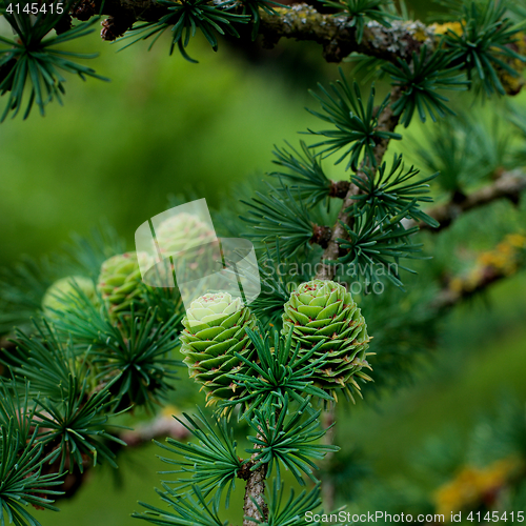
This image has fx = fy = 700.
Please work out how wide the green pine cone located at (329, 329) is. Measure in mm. 19mm
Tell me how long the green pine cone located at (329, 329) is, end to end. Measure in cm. 3.2cm
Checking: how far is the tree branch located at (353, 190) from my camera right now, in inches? 8.1in
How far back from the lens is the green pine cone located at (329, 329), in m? 0.178m
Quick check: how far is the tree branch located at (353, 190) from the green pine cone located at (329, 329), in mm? 48mm
